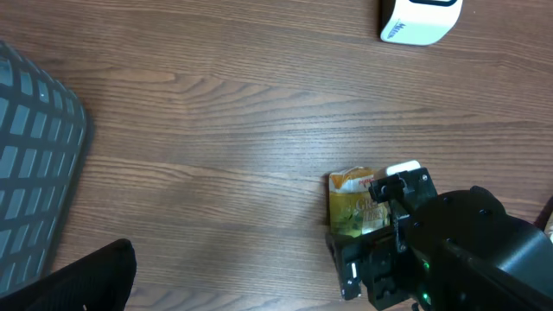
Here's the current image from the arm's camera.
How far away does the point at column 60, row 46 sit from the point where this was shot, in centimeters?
approximately 37.1 centimeters

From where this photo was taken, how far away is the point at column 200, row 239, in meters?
approximately 0.367 meters

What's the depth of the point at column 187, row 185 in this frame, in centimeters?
approximately 37.1 centimeters

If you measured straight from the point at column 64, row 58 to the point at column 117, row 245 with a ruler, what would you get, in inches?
approximately 15.8 inches

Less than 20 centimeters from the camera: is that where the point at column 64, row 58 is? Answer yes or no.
no

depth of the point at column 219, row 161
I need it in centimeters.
approximately 37.8 centimeters

